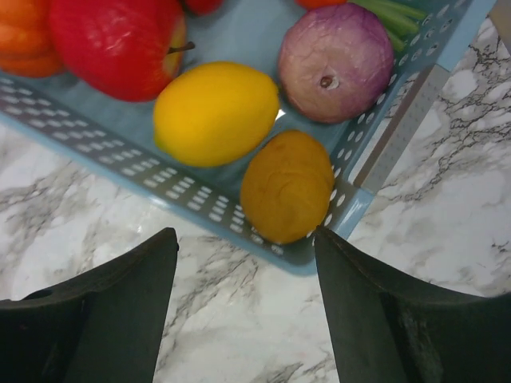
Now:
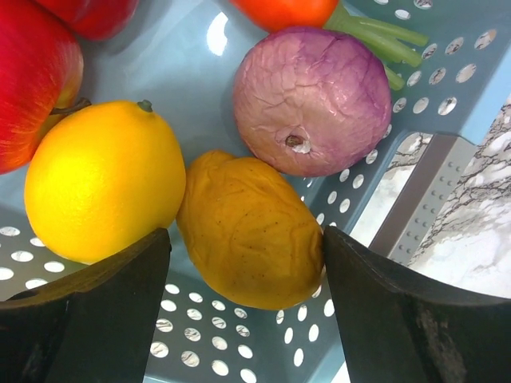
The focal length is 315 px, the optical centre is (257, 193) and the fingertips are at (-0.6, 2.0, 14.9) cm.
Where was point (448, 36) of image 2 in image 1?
[439, 6]
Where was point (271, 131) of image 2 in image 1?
[309, 78]
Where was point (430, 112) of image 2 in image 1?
[421, 57]
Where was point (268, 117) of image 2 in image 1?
[305, 67]
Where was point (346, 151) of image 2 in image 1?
[365, 75]
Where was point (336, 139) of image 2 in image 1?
[354, 67]
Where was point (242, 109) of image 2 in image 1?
[286, 71]
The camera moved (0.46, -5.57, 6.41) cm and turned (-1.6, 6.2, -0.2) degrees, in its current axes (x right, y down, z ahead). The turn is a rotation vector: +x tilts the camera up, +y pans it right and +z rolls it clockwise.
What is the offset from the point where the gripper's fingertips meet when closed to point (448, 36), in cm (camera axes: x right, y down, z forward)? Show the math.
In image 1: (439, 6)
Lens distortion: small
Without the rotation = (439, 6) rotated by (1.6, -6.2, 0.2) degrees = (399, 5)
Parallax in x = 399 - 448 = -49 px
Pixels from centre = 399 - 257 = 142 px
Depth = (focal length * move right - pixels from centre * move ahead) / parallax = (315 * 0.46 - 142 * 6.41) / (-49) = (144.9 - 910.22) / (-49) = -765.32 / (-49) = 15.6 cm
Right of the camera ≈ 9.6 cm
Down from the camera ≈ -7.9 cm
From the fingertips = (right, down, depth) - fingertips = (9.6, -7.9, 15.6) - (-0.6, 2.0, 14.9) = (10.2, -9.9, 0.7) cm
Would closing now pinch that exact spot? no
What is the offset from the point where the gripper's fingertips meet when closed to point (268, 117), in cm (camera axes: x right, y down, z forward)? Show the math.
In image 1: (305, 67)
Lens distortion: small
Without the rotation = (305, 67) rotated by (1.6, -6.2, 0.2) degrees = (271, 58)
Parallax in y = 58 - 117 = -59 px
Pixels from centre = 58 - 193 = -135 px
Depth = (focal length * move down - pixels from centre * move ahead) / parallax = (315 * (-5.57) - (-135) * 6.41) / (-59) = (-1754.55 - (-865.35)) / (-59) = -889.2 / (-59) = 15.1 cm
Right of the camera = (x - centre x) * depth / focal length = (268 - 257) * 15.1 / 315 = 0.5 cm
Down from the camera = (y - centre y) * depth / focal length = (117 - 193) * 15.1 / 315 = -3.6 cm
From the fingertips = (right, down, depth) - fingertips = (0.5, -3.6, 15.1) - (-0.6, 2.0, 14.9) = (1.1, -5.6, 0.2) cm
Would closing now pinch that exact spot? no
